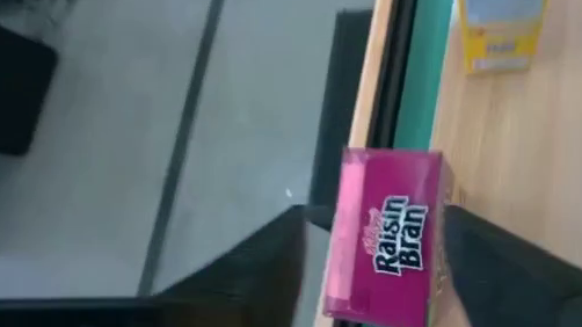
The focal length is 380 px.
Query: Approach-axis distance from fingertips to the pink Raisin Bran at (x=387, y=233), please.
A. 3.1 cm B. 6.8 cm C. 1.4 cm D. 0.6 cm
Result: A.
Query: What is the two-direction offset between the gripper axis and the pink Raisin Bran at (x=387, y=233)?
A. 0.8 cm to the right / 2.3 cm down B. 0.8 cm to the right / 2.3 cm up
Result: A.
